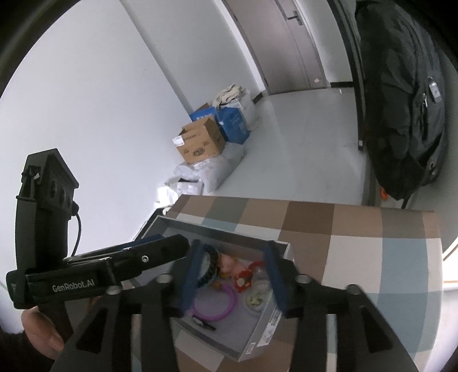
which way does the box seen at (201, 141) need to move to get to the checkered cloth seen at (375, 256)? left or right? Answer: Right.
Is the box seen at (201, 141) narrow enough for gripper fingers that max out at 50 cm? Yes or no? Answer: Yes.
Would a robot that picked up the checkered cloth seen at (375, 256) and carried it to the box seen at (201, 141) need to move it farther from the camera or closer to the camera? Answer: Farther.
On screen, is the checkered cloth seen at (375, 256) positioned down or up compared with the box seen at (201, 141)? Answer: Down.
